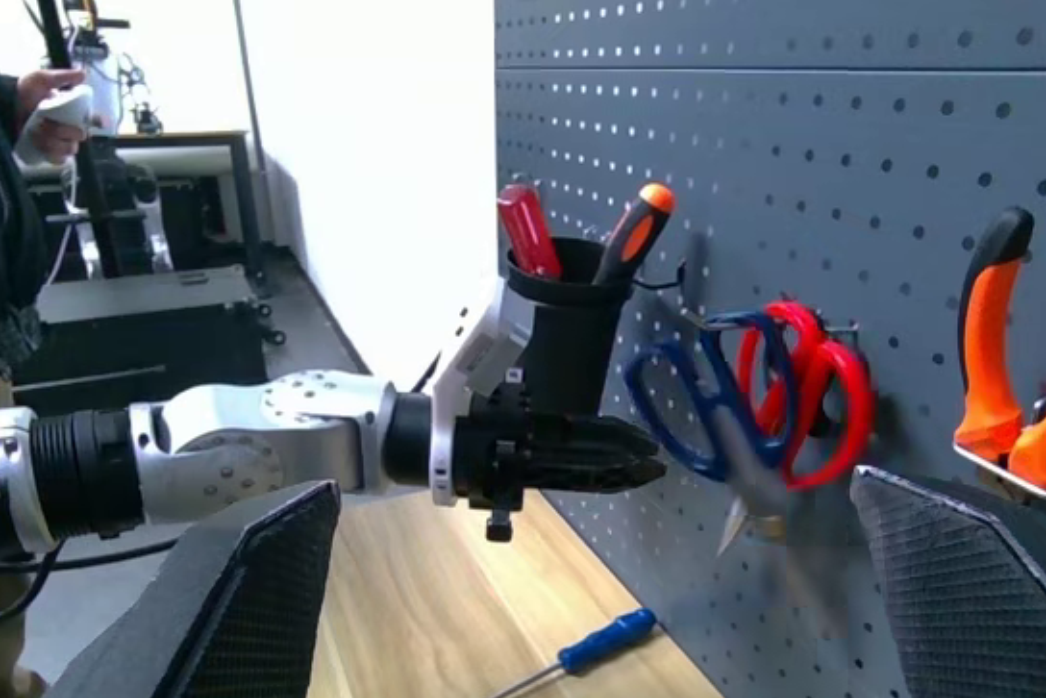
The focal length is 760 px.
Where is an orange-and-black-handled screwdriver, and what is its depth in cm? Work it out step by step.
Location: (645, 218)
Opposite edges: (604, 282), (665, 187)
Size in pixels = √((665 - 604)² + (282 - 187)²) = 113 px
Physical size ≈ 6.4 cm
Depth = focal length × physical size / size in pixels = 760 × 6.4 / 113 = 43.0 cm
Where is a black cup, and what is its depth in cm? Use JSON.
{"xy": [564, 362], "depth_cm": 48.0}
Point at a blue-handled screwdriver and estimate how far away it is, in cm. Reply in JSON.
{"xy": [631, 627], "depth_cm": 57.5}
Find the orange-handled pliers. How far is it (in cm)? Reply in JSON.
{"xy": [1037, 452], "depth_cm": 24.5}
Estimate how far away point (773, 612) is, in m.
0.471
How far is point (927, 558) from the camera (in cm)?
8.6
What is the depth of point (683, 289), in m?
0.485
